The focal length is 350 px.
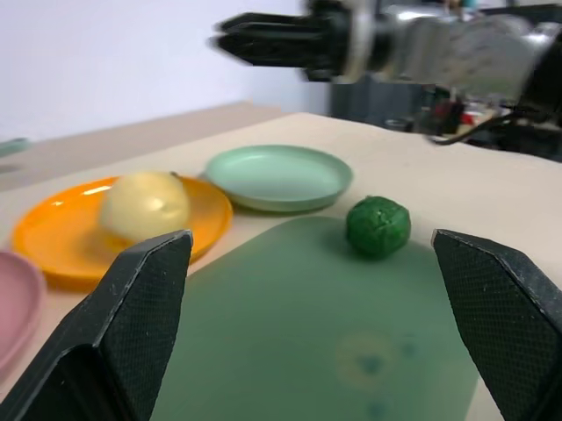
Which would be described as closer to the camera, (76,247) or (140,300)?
(140,300)

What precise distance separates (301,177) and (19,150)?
380 millimetres

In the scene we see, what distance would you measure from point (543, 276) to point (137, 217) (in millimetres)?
257

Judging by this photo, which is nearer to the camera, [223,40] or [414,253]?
[223,40]

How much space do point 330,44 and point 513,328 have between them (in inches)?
9.67

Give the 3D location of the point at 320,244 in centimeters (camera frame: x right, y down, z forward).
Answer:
(3.9, 3.1, 33.4)

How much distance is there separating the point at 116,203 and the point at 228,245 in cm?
10.7

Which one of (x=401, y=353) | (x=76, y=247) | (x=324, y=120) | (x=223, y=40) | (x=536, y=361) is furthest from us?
(x=324, y=120)

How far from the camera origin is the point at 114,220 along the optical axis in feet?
0.867

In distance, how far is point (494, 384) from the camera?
0.243 ft

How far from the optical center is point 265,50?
264 mm

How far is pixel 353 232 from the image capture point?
30.2cm

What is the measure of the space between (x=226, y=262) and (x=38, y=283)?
0.450 ft

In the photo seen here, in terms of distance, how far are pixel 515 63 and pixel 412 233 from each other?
176 millimetres

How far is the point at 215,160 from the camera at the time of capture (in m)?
0.477

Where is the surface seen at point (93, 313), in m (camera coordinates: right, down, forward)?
(-0.033, 0.018, 0.060)

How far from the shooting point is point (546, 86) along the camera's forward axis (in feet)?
0.770

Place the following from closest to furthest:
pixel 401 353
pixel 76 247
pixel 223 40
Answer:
pixel 401 353, pixel 223 40, pixel 76 247

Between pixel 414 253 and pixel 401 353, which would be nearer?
pixel 401 353

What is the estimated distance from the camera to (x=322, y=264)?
30.5 cm

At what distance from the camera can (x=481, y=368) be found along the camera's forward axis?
7.8cm

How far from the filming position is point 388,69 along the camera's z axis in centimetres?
28.4

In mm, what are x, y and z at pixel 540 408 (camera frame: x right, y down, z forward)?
(47, 36, 62)
